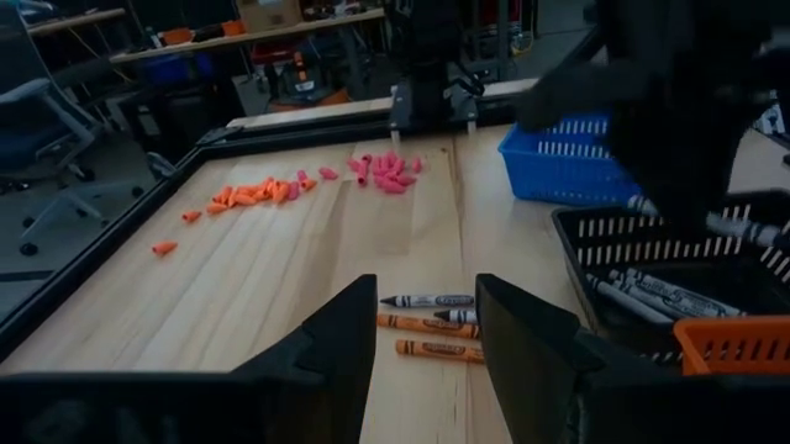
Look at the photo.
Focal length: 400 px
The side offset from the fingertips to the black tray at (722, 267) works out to 22.6cm to the right.
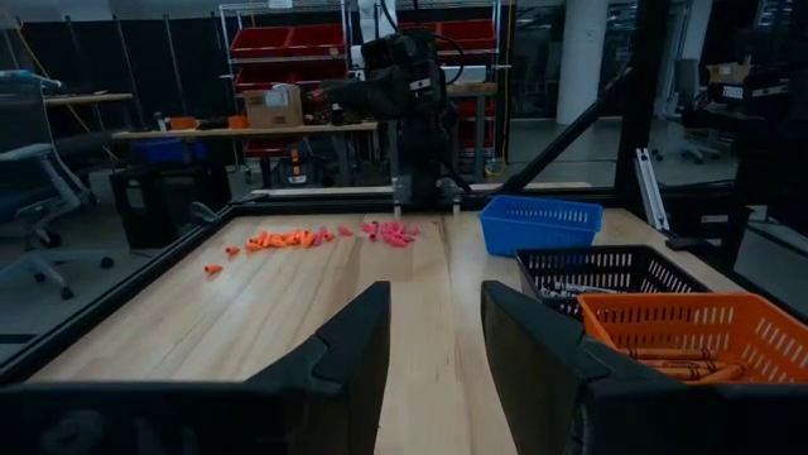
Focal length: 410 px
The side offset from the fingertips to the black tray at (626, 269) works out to 23.5cm to the right.
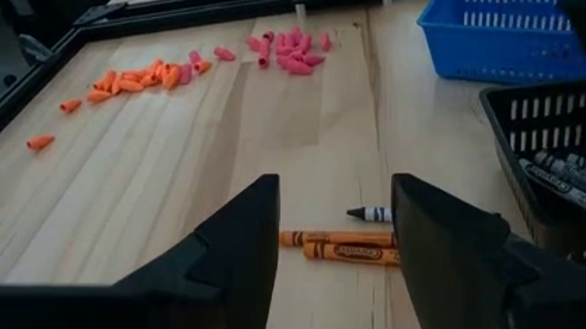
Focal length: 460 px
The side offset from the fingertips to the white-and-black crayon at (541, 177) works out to 13.5cm to the right.
